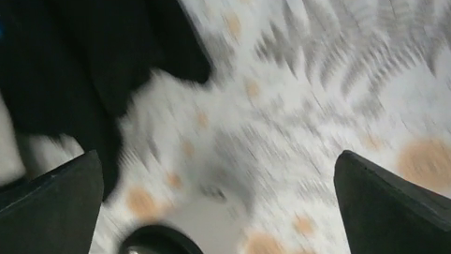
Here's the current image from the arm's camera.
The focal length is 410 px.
(1) Say whether the black garment near column 93, row 19 is less than 10 centimetres from the pincer tips. Yes or no?
Solution: no
